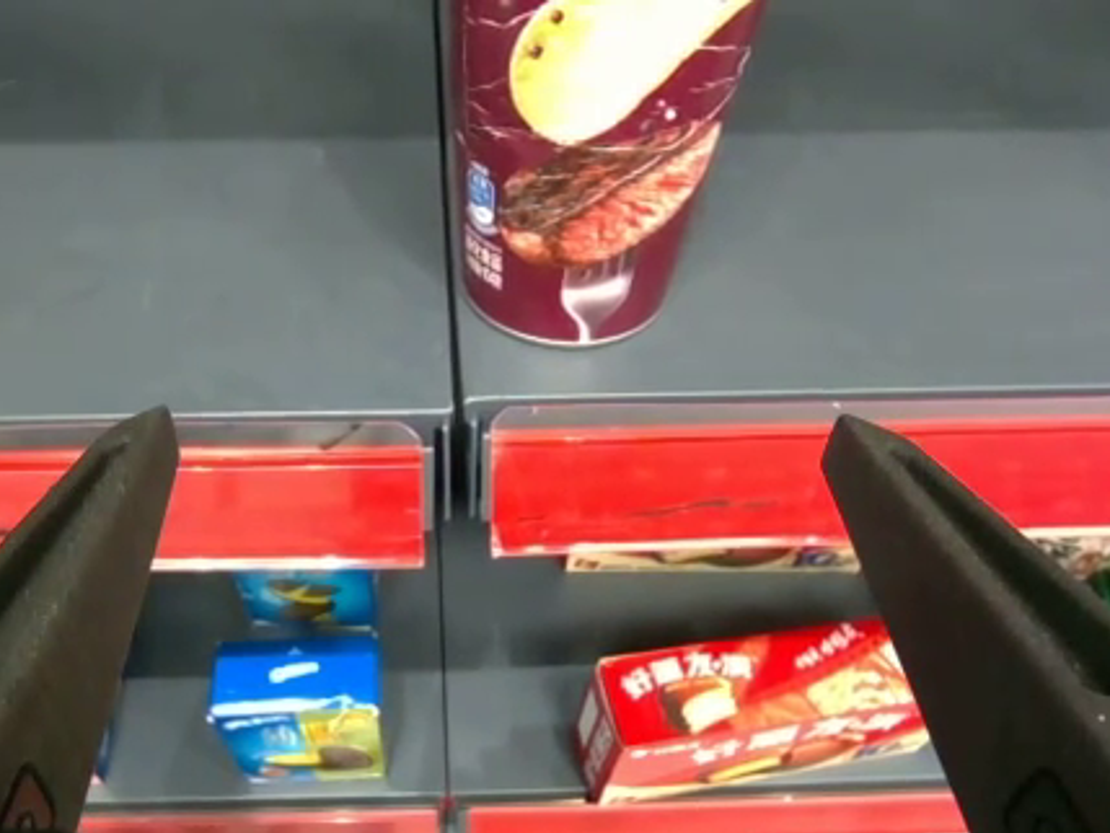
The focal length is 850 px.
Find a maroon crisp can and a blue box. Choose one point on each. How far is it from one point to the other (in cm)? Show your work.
Maroon crisp can: at (596, 78), depth ≈ 19.7 cm
Blue box: at (298, 686), depth ≈ 48.9 cm
Offset in the image plane ≈ 25.1 cm
Depth offset = 48.9 − 19.7 = 29.2 cm
Straight-line distance = √(offset in the image plane² + depth offset²) = √(25.1² + 29.2²) = 38.5 cm
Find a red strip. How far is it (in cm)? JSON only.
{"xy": [883, 816], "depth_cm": 57.7}
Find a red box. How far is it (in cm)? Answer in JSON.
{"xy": [718, 712], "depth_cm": 49.6}
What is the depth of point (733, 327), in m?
0.26
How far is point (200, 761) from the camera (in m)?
0.59
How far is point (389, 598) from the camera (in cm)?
66.3
